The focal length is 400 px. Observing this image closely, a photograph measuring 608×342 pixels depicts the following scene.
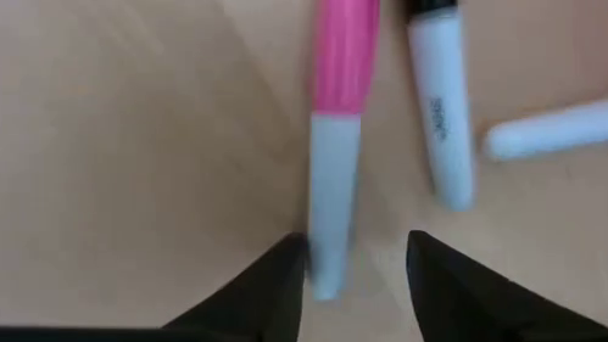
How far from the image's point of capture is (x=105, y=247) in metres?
0.100

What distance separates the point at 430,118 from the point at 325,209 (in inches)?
1.41

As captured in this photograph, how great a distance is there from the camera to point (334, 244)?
0.101m

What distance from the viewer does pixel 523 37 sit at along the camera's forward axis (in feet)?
0.341

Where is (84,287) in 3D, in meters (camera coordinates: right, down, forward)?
(-0.057, 0.030, 0.103)

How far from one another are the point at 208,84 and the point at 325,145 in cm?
3.1

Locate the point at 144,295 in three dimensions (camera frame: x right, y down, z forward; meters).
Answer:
(-0.043, 0.033, 0.106)

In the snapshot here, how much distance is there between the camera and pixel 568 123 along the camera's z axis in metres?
0.105

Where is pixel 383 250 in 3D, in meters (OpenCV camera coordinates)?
(0.023, 0.023, 0.114)

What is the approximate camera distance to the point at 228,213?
4.04 inches

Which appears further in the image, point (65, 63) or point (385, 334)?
point (385, 334)

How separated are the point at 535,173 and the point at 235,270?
9.2 cm

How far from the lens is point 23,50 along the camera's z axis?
8.6cm

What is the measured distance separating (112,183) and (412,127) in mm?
77

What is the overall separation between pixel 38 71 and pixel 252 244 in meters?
0.064

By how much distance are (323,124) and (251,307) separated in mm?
45

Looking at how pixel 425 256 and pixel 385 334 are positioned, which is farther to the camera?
pixel 385 334

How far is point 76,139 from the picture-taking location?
3.63 inches

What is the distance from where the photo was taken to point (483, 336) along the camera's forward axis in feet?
0.209

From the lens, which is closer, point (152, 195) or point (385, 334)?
point (152, 195)

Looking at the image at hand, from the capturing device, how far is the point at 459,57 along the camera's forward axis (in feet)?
0.312
